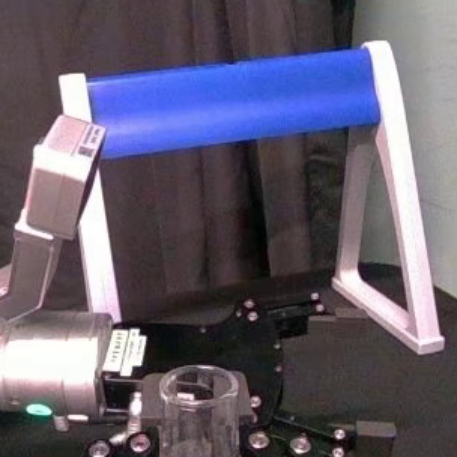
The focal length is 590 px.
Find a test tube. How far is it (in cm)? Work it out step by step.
Pixel: (199, 432)
Opposite edges: (161, 438), (238, 438)
Size in the image = 238 - 161 = 77 px
True size ≈ 1.9 cm
Distance = focal length × true size / size in the image = 590 × 1.9 / 77 = 14.6 cm
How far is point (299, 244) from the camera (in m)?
0.878
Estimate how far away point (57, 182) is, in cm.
24.5
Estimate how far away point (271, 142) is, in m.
0.880
